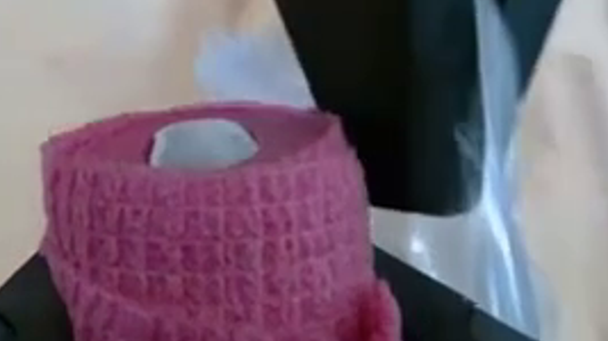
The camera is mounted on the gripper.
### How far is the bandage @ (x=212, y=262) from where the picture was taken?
The bandage @ (x=212, y=262) sits about 68 mm away.

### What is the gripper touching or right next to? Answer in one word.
Bandage

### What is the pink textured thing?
It looks like a roll of stretchy, self-adhesive bandage wrap.

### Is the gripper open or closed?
The gripper looks open, with dark parts visible at the top and bottom of the view.

